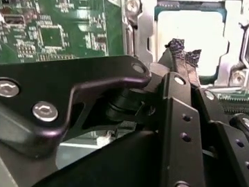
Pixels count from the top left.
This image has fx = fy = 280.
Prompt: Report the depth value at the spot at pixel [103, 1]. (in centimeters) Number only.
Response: 17.1

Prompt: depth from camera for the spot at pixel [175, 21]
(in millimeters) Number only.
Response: 160

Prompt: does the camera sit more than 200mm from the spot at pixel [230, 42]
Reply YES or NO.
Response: NO

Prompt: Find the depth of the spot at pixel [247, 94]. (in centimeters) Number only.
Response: 18.5

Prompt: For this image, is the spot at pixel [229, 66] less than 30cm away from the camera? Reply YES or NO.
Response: YES

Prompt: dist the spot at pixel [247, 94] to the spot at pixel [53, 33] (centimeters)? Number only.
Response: 14.1

